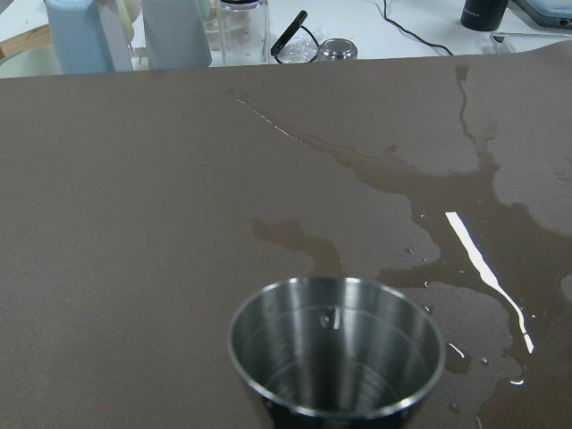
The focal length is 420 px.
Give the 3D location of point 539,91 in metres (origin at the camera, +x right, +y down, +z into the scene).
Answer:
(0.247, -0.123, 0.405)

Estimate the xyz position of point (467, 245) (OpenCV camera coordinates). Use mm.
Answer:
(119, 19, 272)

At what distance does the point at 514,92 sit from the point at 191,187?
32.3 cm

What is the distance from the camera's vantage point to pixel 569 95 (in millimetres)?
401

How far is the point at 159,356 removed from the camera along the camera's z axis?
0.721 ft

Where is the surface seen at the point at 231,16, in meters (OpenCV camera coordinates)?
(-0.060, -0.219, 0.454)

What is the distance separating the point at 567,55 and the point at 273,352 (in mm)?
466

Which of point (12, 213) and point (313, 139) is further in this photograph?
point (313, 139)

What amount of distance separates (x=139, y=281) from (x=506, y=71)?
1.349ft

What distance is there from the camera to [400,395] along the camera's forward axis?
0.646 ft

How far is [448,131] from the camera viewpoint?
358mm

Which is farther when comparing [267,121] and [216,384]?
[267,121]

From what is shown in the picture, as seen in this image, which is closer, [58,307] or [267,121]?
[58,307]

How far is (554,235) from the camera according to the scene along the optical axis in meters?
0.278

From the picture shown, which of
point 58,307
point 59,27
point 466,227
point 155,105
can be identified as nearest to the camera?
point 58,307

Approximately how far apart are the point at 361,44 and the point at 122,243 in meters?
0.589

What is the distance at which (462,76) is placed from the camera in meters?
0.425

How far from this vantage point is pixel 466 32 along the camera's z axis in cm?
74.5

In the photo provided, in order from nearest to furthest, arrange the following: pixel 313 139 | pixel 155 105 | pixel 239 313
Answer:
pixel 239 313, pixel 313 139, pixel 155 105

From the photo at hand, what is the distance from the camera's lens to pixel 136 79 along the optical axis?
0.418 meters

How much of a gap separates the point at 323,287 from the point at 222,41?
37.6 cm

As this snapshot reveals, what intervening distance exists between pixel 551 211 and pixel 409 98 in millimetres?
165

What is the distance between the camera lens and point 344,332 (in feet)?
0.682
